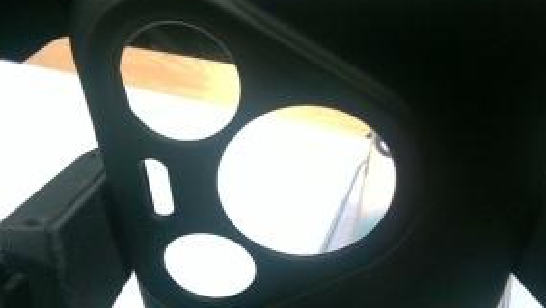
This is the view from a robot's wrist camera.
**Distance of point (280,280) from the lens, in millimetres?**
83mm

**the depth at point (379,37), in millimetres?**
64mm

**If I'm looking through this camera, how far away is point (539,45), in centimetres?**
6.3cm

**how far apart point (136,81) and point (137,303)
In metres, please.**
0.337m

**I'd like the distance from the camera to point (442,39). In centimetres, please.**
6.3cm

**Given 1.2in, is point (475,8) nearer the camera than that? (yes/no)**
no

